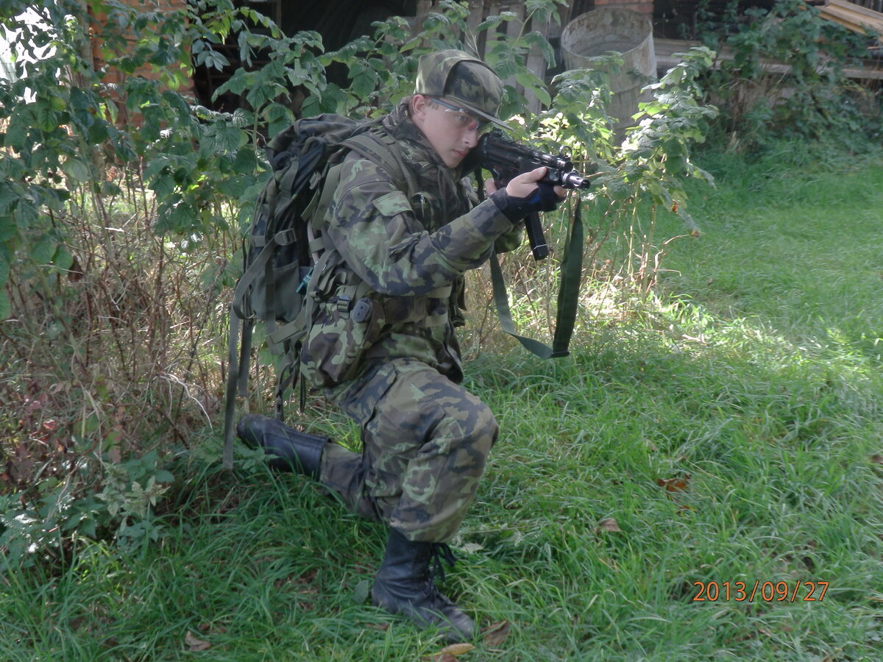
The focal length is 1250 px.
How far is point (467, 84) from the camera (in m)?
2.535
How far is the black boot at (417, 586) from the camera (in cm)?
286.0
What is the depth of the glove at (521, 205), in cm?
248.0
